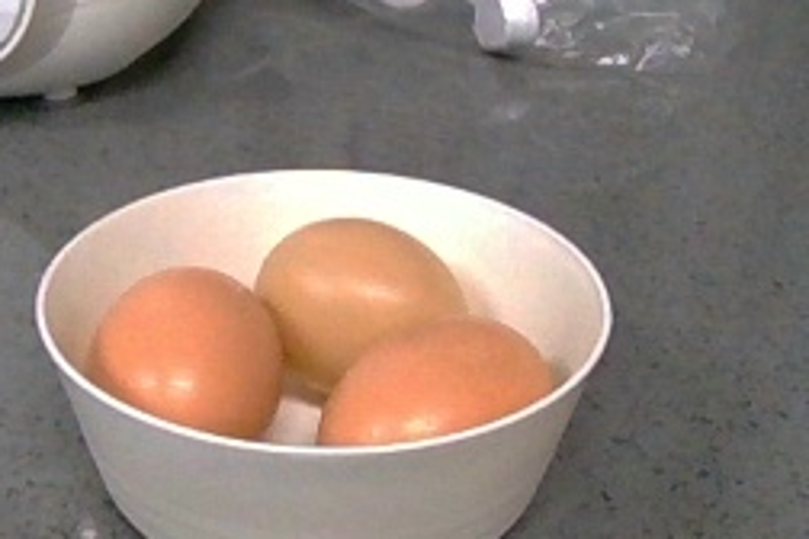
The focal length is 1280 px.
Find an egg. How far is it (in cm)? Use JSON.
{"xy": [187, 341], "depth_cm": 26.8}
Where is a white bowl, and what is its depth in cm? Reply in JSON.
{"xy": [280, 514], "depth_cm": 23.5}
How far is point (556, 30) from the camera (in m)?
0.538
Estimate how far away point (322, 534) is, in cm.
23.8
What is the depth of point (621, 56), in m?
0.542
